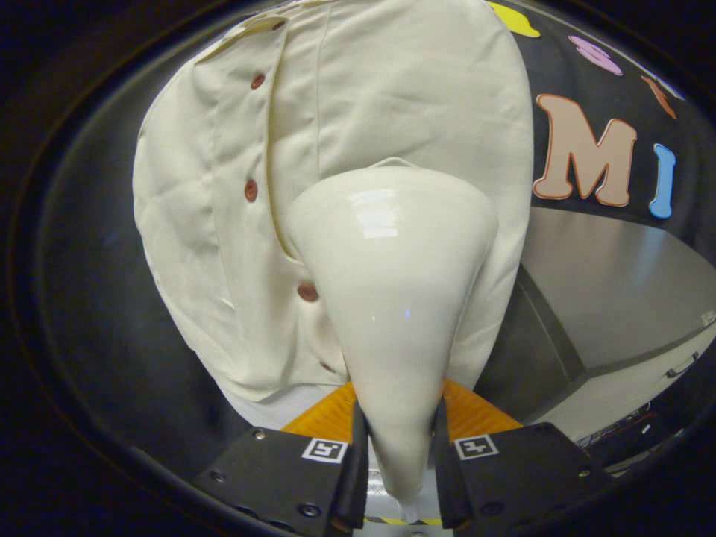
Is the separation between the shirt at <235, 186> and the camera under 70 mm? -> no
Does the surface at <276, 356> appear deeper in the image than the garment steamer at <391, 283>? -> yes
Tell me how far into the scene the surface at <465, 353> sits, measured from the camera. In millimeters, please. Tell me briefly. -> It's roughly 145 mm from the lens.
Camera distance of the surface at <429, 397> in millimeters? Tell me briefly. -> It's about 89 mm away.
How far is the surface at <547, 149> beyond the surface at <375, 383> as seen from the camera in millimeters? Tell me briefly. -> 235 mm, approximately.
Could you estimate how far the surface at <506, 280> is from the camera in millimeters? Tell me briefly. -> The depth is 122 mm.
